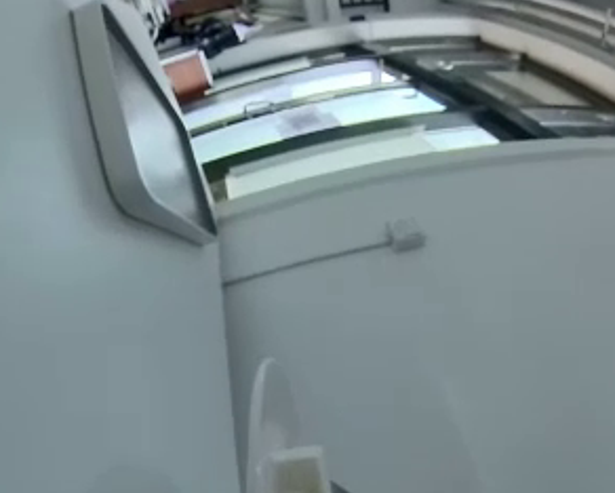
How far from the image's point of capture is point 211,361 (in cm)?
44.4

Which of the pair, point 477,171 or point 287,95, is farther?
point 287,95

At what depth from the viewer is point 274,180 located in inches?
74.16

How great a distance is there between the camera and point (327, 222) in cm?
99.0

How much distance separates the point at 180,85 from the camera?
3028 millimetres

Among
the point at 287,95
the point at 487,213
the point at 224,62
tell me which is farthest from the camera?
the point at 224,62

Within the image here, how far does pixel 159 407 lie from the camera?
0.240 metres

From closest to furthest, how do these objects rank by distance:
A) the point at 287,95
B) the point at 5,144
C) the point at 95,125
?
the point at 5,144 < the point at 95,125 < the point at 287,95

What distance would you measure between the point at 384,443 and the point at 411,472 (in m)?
0.075

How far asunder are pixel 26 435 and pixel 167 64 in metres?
3.558

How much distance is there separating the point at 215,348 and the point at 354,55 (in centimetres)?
407.4

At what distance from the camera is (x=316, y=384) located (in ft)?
2.022

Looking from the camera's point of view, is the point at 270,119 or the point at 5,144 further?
the point at 270,119

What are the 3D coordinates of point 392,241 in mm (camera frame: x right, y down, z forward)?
(235, -19, 908)

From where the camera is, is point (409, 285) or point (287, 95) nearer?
point (409, 285)

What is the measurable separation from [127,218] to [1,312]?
0.201 meters

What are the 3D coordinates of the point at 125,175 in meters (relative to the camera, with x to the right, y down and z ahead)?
(-0.156, -0.070, 0.261)

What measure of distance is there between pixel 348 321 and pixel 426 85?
9.209 feet

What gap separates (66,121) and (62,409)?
0.232 metres

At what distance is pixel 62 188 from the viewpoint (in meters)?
0.198

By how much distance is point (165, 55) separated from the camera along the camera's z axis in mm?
3002

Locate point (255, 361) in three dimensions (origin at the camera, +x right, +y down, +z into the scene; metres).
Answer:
(-0.111, 0.252, 0.666)

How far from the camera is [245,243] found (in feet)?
3.129
